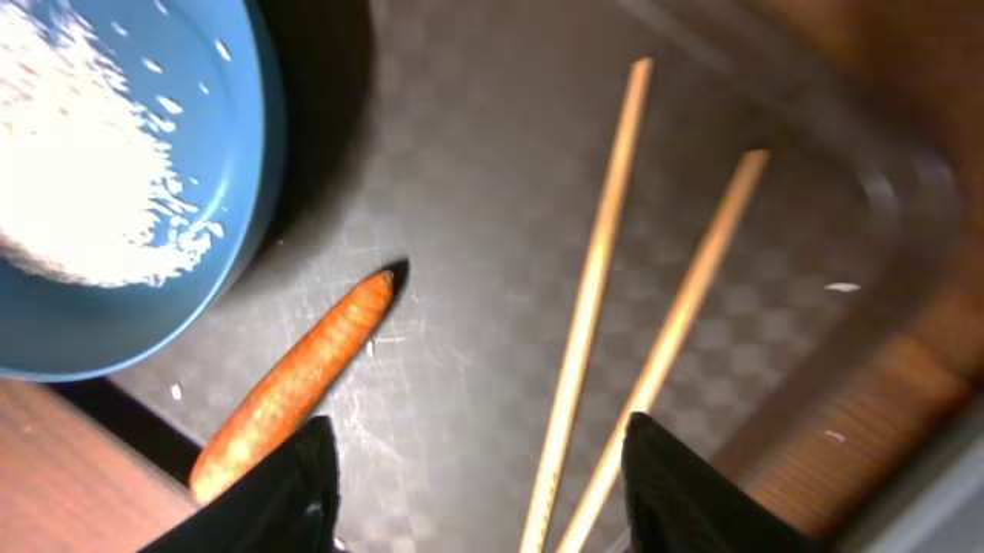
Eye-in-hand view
<question>Seen from the camera, does reaching the carrot from its right put the hand between the rice and the carrot?</question>
<answer>no</answer>
<question>Which side of the image, left or right, is farther from the carrot?</question>
<answer>right</answer>
<question>After a vertical cut through the gripper's center, which piece, right or left, should I keep to get rid of the rice?</question>
<answer>right</answer>
<question>Suppose the light-blue bowl at (x=80, y=331) gets bumped leftward in the photo. Does that move it toward the centre?</question>
<answer>no</answer>
